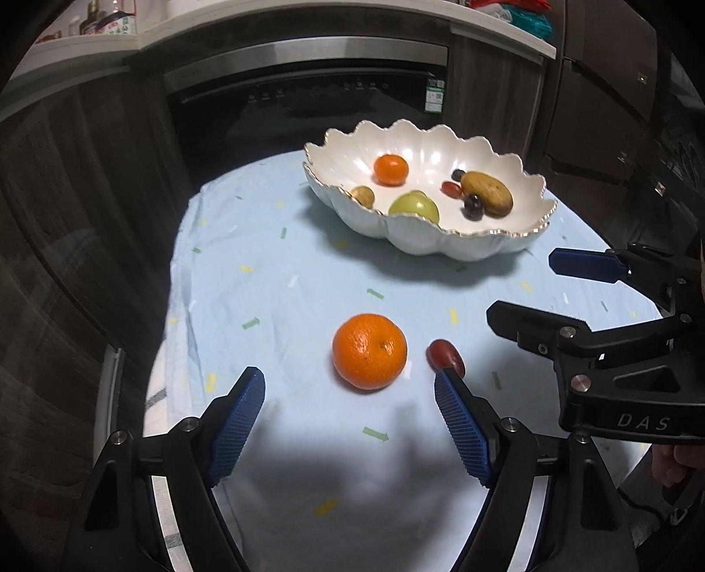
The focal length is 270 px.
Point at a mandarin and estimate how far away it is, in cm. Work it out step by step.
Pixel: (368, 344)
Edges: (342, 324), (395, 377)
Apparent size = sqrt((395 - 342)**2 + (377 - 324)**2) = 75 px
True size ~ 4.4 cm
Distance = focal length * true size / apparent size = 270 * 4.4 / 75 = 15.8 cm
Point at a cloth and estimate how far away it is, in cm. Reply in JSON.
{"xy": [268, 269], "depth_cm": 23.5}
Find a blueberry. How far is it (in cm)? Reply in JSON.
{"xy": [473, 205], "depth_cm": 26.6}
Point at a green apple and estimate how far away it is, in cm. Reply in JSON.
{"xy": [414, 201], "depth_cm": 22.3}
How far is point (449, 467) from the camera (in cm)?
13.2
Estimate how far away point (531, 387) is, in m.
0.160
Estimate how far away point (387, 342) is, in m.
0.153
